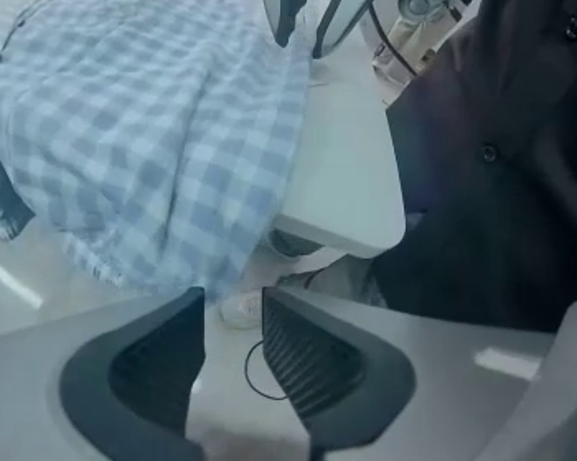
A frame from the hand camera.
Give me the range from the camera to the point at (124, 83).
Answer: It's roughly 11.9cm from the lens.
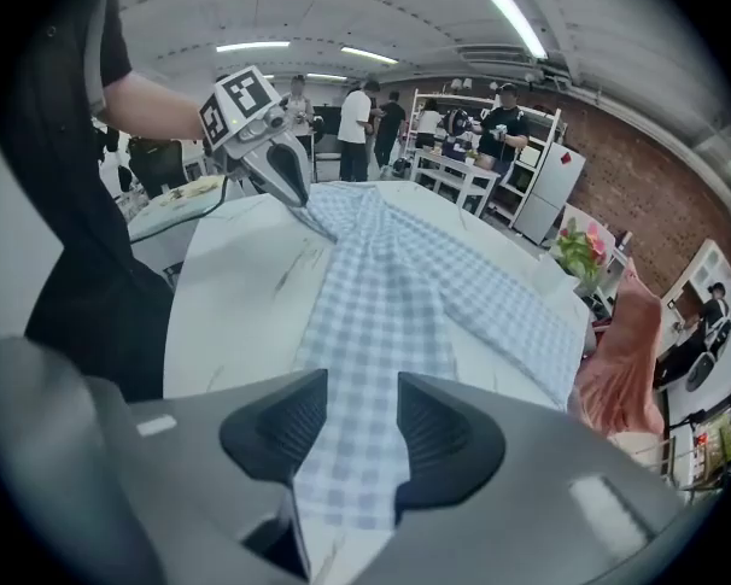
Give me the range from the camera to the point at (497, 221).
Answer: It's roughly 252.9cm from the lens.
